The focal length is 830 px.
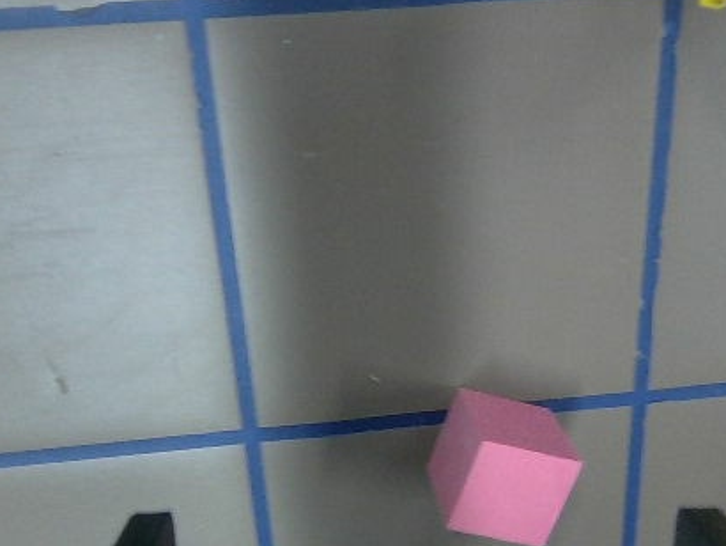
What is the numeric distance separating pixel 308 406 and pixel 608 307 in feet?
0.601

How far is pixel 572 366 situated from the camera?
1.608 feet

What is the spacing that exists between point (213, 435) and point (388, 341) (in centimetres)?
11.8

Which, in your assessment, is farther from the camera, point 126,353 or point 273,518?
point 273,518

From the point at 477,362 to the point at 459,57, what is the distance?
0.173 metres

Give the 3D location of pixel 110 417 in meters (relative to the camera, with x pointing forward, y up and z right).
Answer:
(0.473, -0.083, -0.145)

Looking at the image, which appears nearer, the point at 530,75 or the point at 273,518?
the point at 530,75

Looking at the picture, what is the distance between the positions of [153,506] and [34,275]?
0.158 metres

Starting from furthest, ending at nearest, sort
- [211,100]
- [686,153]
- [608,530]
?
[608,530] > [686,153] > [211,100]

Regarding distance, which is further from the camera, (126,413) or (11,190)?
(126,413)

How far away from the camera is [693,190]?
459 mm

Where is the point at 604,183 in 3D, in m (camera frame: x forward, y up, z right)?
(0.453, 0.048, 0.131)

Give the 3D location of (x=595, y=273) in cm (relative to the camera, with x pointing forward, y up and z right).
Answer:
(47.1, -0.1, 13.2)

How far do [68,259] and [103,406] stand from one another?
0.294 feet

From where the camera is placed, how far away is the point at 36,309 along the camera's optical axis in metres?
0.446

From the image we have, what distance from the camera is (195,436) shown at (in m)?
0.482

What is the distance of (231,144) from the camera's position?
1.396ft

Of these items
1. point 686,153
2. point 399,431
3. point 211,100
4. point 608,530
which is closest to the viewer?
point 211,100

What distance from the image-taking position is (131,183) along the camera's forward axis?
428mm

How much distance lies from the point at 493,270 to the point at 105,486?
26.1cm

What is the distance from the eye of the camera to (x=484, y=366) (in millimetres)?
484

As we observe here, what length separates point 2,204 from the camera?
16.71 inches

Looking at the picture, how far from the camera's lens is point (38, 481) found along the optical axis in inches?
19.00
